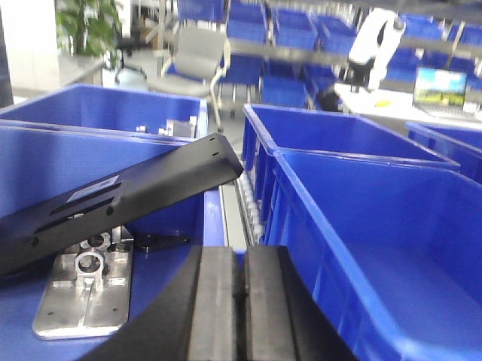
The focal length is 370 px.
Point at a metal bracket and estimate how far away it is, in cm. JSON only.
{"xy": [83, 292], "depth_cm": 44.5}
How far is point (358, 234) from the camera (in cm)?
69.0
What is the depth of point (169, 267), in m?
0.527
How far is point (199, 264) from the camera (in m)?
0.103
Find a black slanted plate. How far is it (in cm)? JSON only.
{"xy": [127, 192], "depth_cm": 42.5}
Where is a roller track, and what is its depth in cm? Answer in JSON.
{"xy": [253, 207], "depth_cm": 78.9}
